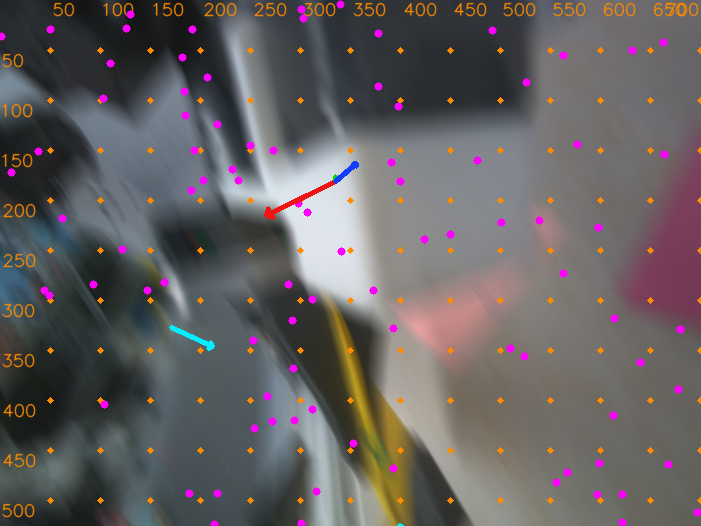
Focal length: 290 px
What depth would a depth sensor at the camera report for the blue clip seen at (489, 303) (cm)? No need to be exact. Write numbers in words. thirty-four centimetres
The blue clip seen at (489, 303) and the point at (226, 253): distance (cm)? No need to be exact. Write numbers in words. thirty-three centimetres
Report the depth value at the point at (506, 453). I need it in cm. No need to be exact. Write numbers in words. twenty-seven centimetres
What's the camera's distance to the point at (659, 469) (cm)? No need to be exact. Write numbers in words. twenty-one centimetres
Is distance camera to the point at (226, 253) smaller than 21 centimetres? yes
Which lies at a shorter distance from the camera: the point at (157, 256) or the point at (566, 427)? the point at (157, 256)
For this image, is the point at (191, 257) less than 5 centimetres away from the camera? no
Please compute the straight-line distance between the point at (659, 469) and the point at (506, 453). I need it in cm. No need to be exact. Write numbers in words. eleven centimetres
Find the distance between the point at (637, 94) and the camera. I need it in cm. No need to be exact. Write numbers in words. thirty-five centimetres
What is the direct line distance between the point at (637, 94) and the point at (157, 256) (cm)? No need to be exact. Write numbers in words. fifty-two centimetres
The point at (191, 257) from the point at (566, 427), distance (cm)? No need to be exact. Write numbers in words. thirty-two centimetres
